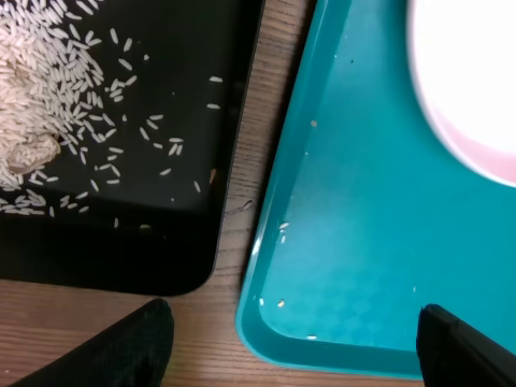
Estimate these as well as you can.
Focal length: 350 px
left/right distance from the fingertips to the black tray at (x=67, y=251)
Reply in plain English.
Measured sideways from the fingers, the position of the black tray at (x=67, y=251) is 12.3 centimeters to the left.
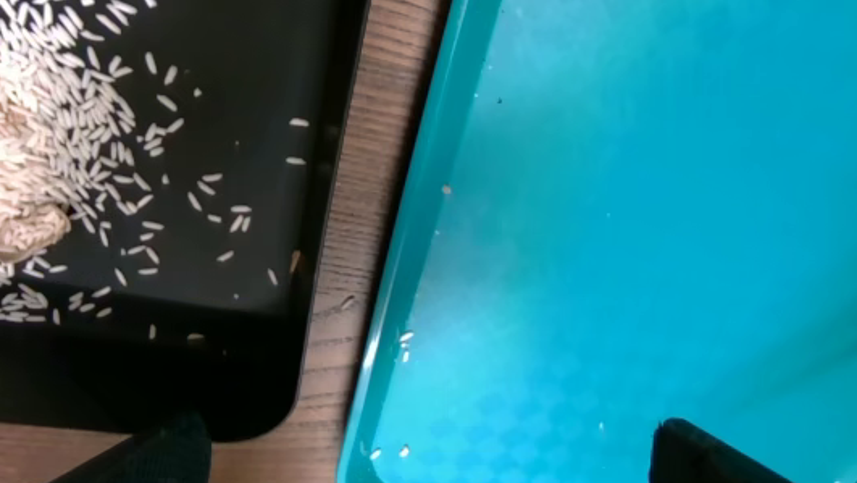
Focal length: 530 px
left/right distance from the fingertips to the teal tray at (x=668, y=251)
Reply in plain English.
Measured sideways from the fingers, the position of the teal tray at (x=668, y=251) is 9.7 centimeters to the right.
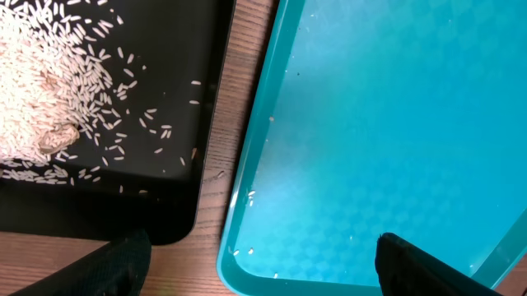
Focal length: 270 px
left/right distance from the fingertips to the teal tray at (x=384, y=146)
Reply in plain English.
Measured sideways from the fingers, the position of the teal tray at (x=384, y=146) is 9.6 centimeters to the right.
